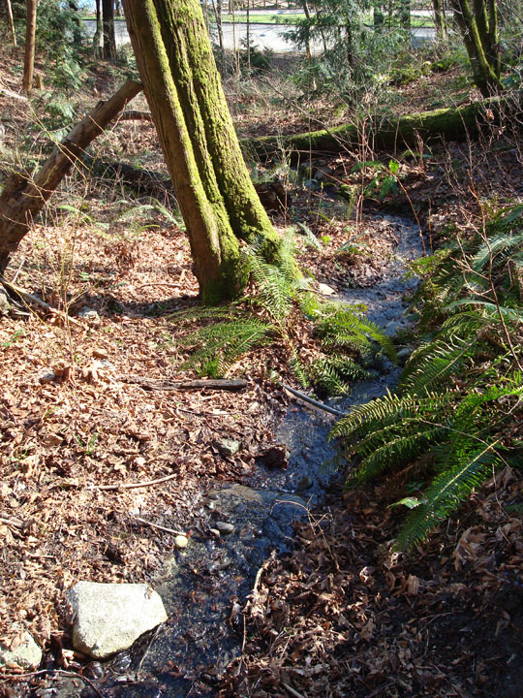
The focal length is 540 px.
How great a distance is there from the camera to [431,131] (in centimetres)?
986

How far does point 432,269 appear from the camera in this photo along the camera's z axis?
596 centimetres

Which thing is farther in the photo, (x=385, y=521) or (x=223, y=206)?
(x=223, y=206)

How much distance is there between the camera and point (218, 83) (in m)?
5.21

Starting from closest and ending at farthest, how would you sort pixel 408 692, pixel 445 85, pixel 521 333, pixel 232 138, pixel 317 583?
pixel 408 692 → pixel 317 583 → pixel 521 333 → pixel 232 138 → pixel 445 85

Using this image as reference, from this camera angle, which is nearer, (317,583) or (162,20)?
(317,583)

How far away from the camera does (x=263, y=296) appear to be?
529 centimetres

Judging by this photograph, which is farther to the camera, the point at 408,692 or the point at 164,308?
the point at 164,308

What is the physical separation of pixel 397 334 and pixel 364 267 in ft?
6.26

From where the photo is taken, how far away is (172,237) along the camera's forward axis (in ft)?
24.5

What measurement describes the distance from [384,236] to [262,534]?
5.67 m

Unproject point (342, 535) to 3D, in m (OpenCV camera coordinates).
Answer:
(0.49, 1.13, 3.25)

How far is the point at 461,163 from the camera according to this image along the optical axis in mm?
9102

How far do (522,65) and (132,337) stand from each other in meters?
9.08

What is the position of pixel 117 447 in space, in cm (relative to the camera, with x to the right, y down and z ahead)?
(-101, 69, 377)

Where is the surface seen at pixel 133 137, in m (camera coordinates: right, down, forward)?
(-2.67, -4.41, 11.17)

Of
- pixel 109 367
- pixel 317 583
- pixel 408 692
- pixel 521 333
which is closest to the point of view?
pixel 408 692

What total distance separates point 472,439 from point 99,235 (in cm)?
556

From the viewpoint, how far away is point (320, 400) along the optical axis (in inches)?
183

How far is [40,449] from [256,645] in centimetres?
189

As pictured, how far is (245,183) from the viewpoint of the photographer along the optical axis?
5492 millimetres

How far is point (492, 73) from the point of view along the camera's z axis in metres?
10.1

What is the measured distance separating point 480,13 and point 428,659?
11.5 metres
